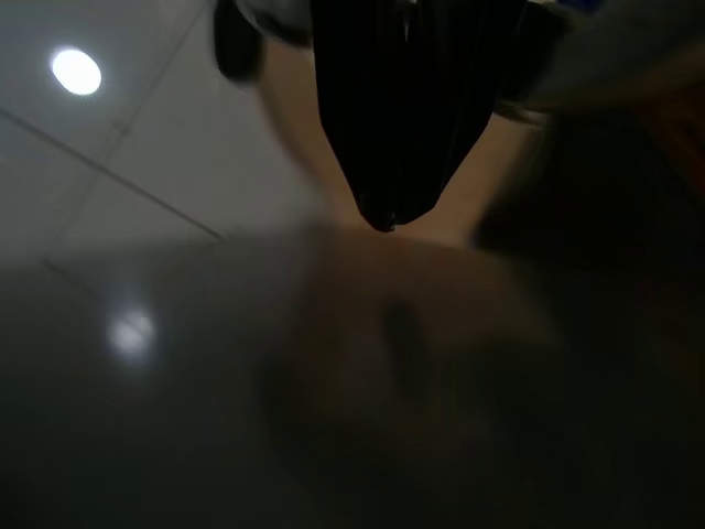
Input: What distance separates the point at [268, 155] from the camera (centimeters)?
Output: 65.8 cm, roughly.
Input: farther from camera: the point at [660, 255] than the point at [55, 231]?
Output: yep
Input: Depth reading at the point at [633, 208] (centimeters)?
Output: 90.6 cm or so.
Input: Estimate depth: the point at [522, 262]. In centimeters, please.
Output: 86.1 cm.
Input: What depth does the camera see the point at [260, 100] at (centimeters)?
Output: It's about 63.2 cm away.
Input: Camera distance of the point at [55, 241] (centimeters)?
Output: Depth: 56.2 cm.
